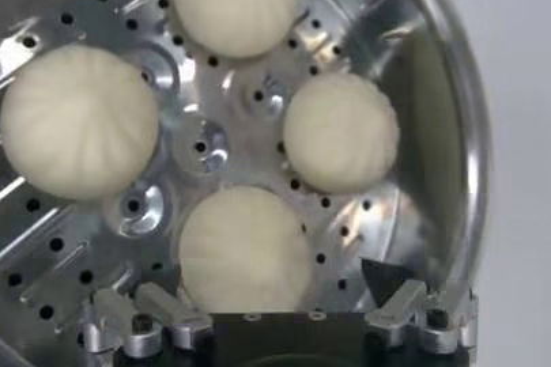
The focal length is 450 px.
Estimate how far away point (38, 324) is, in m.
0.219
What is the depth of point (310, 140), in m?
0.244
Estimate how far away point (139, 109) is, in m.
0.210
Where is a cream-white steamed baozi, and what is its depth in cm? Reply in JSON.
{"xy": [79, 117], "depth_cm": 19.3}
